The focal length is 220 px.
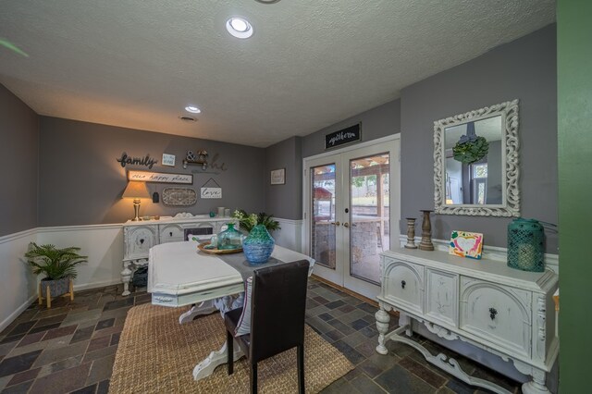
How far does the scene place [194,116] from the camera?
3.12 metres

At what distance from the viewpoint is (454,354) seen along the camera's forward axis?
6.37 ft

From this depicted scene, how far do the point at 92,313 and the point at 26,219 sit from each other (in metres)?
1.50

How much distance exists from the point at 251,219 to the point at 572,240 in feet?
7.84

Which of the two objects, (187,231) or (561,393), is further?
(187,231)

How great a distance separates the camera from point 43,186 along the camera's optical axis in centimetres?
312

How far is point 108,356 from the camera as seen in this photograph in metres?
1.90

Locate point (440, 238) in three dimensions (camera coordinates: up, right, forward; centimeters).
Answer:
(-39, 136, 205)

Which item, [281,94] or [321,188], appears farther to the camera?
[321,188]

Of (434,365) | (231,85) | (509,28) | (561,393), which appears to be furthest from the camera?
(231,85)

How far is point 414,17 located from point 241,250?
7.32 ft

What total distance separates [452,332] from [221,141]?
175 inches

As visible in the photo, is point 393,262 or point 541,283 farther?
point 393,262

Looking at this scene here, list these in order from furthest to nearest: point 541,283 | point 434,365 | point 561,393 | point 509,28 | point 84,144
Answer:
point 84,144 → point 434,365 → point 509,28 → point 541,283 → point 561,393

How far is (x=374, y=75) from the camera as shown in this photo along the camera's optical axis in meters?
2.12

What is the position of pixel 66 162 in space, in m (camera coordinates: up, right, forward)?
(0.52, -3.44, 3.26)

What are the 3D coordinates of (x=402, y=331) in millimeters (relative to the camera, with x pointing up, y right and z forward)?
(-1362, 1081, 2205)

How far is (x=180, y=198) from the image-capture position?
4.07 metres

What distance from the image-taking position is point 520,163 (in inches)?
64.4

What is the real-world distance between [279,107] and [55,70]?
7.18 feet

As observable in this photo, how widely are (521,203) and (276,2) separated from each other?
220 cm

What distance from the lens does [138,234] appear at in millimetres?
3271

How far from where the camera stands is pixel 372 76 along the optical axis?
2.13 meters
